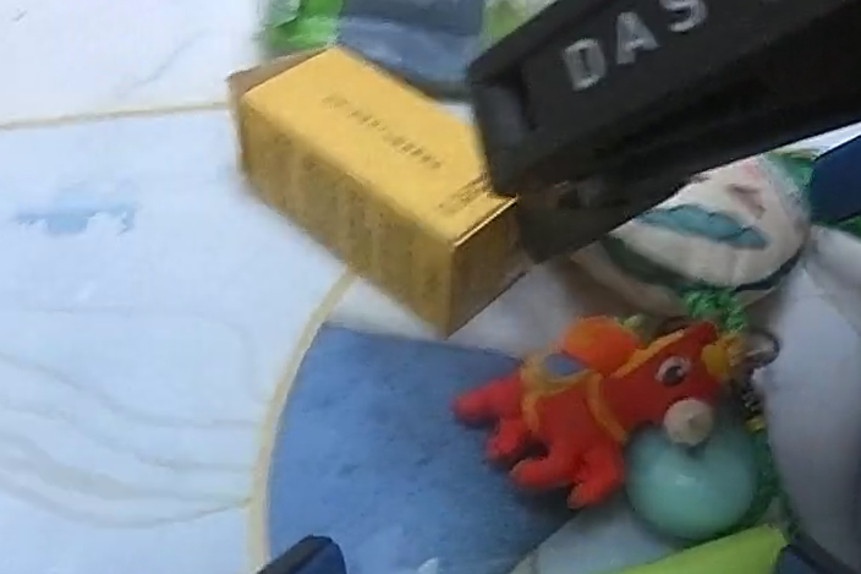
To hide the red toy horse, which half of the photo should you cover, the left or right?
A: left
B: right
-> B
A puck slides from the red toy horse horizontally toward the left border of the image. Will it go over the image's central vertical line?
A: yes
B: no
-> A
